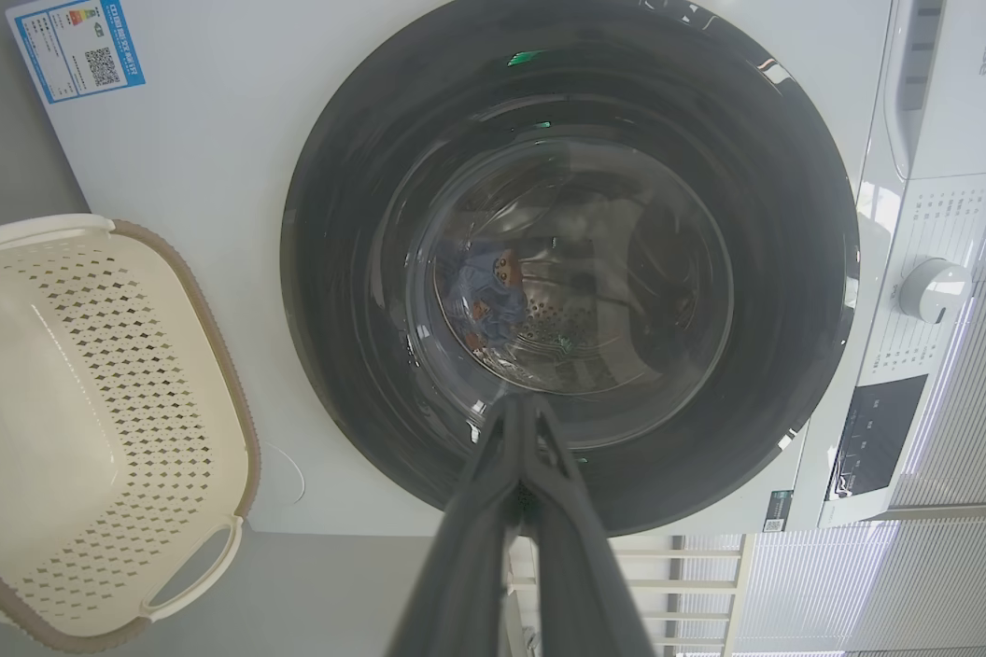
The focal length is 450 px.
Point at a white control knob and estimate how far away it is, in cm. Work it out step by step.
Position in the image: (937, 287)
Endpoints: (923, 320), (948, 261)
Span in pixels = √((948 − 923)² + (320 − 261)²) = 64 px
Physical span ≈ 5.0 cm
Depth = focal length × physical span ÷ span in pixels = 450 × 5.0 ÷ 64 = 35.2 cm
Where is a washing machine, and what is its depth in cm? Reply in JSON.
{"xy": [622, 206], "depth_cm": 39.1}
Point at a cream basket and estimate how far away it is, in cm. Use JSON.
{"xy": [99, 451], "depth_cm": 41.0}
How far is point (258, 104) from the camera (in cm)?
35.2
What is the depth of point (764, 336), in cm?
36.8
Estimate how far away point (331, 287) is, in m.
0.369
